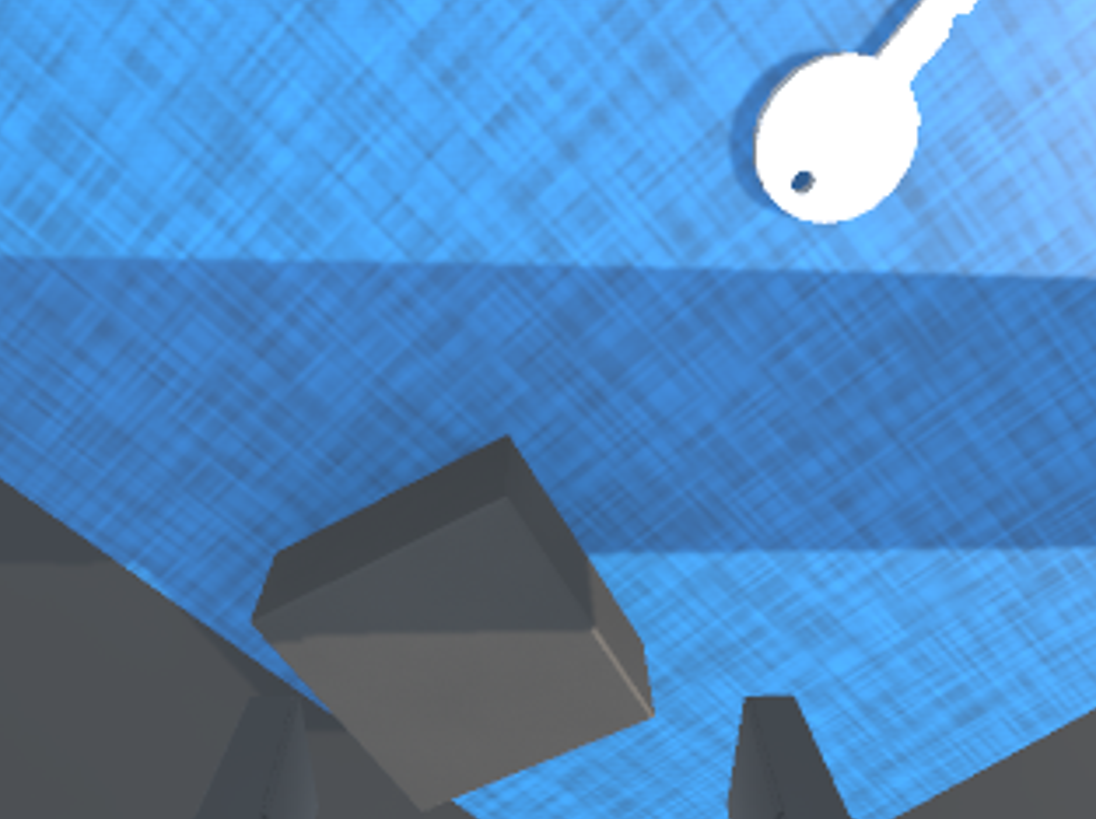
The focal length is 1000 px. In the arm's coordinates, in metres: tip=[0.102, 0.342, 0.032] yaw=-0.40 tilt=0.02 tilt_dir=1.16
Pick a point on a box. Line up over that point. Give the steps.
Box: at (456, 628)
Where the gripper would land: (521, 575)
Gap right in the image ≈ -0.012 m
Gap up in the image ≈ -0.013 m
Image right, in the arm's axes = (cos(yaw), sin(yaw)) = (cos(-0.40), sin(-0.40)) = (0.921, -0.389)
Image up, in the arm's axes = (-sin(yaw), cos(yaw)) = (0.389, 0.921)
Move = gap right * image right + gap up * image up = -0.012 * (0.921, -0.389) + (-0.013) * (0.389, 0.921) = (-0.016, -0.007) m
Target = tip + move = (0.102, 0.342) + (-0.016, -0.007) = (0.086, 0.335) m
Length of the move = sqrt((-0.016)^2 + (-0.007)^2) = 0.017 m
Already lined up (within 0.02 m)? 0.017 < 0.02, so yes
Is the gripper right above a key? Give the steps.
Key: at (859, 106)
Where the gripper would land: (521, 575)
Gap right in the image ≈ 0.055 m
Gap up in the image ≈ 0.078 m
Image right, in the arm's axes = (cos(yaw), sin(yaw)) = (cos(-0.40), sin(-0.40)) = (0.921, -0.389)
Image up, in the arm's axes = (-sin(yaw), cos(yaw)) = (0.389, 0.921)
Move = gap right * image right + gap up * image up = 0.055 * (0.921, -0.389) + 0.078 * (0.389, 0.921) = (0.081, 0.050) m
Target = tip + move = (0.102, 0.342) + (0.081, 0.050) = (0.183, 0.392) m
Length of the move = sqrt(0.081^2 + 0.050^2) = 0.095 m
Lined up (within 0.02 m)? 0.095 >= 0.02, so no
